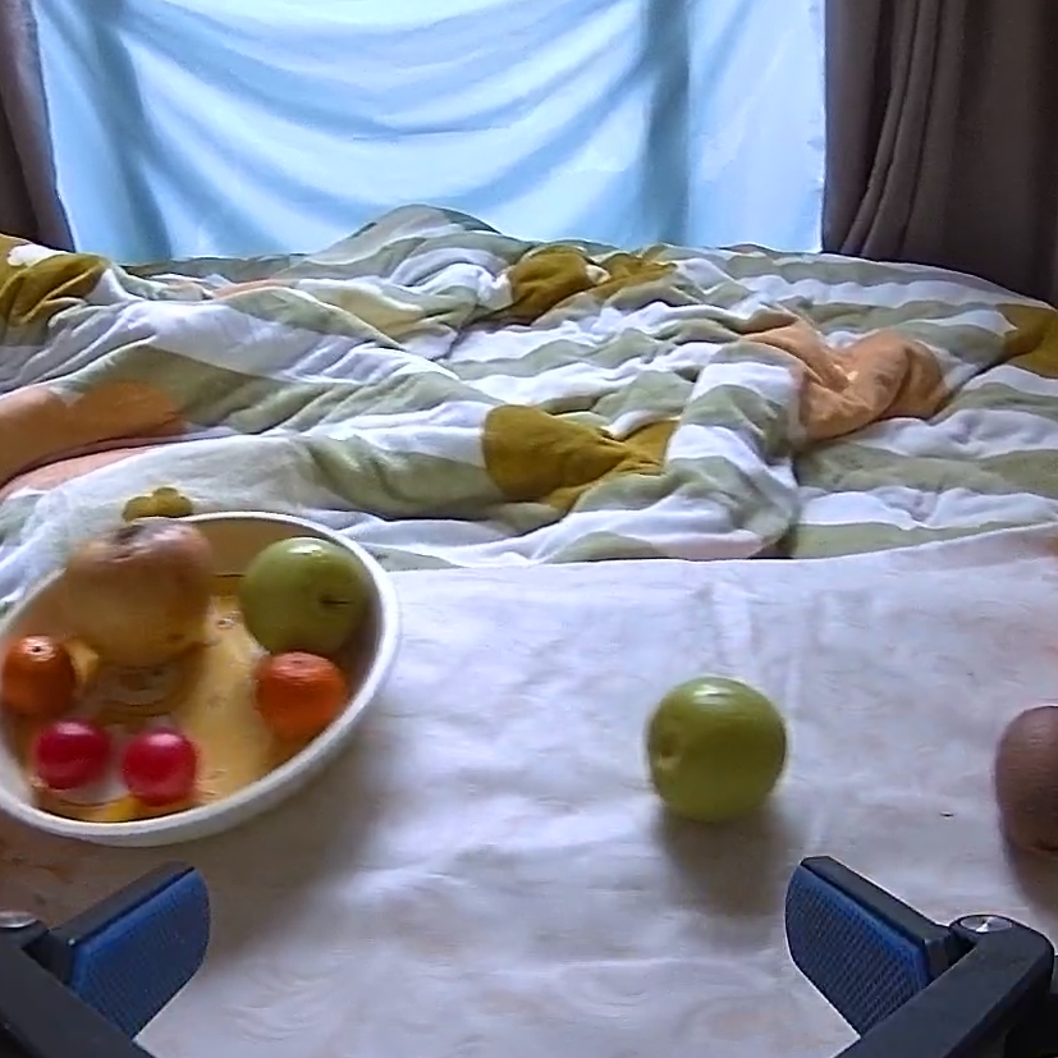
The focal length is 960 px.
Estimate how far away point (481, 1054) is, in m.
0.281
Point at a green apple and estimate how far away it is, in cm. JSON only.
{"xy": [717, 749], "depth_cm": 32.0}
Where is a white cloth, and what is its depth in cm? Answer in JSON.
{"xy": [548, 951], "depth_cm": 30.6}
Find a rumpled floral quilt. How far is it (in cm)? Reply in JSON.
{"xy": [369, 376], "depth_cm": 94.3}
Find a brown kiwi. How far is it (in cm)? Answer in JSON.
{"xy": [1056, 778], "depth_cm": 29.9}
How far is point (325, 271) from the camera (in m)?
1.201
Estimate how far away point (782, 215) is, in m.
1.450
